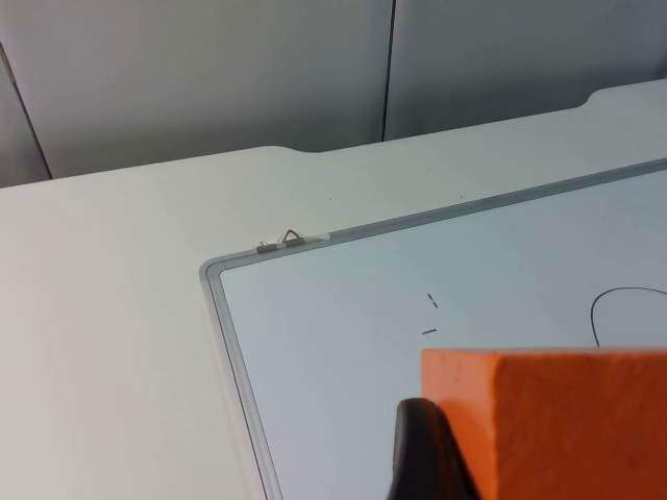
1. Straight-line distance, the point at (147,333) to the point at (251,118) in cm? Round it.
32 cm
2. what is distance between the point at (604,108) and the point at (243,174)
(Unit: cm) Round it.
45 cm
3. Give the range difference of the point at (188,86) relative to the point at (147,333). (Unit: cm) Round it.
17 cm
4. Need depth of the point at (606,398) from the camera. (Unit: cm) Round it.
9 cm
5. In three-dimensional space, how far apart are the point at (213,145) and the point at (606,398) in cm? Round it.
72 cm
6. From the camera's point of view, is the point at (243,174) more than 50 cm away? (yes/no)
Yes
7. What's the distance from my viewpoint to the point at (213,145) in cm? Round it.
76 cm
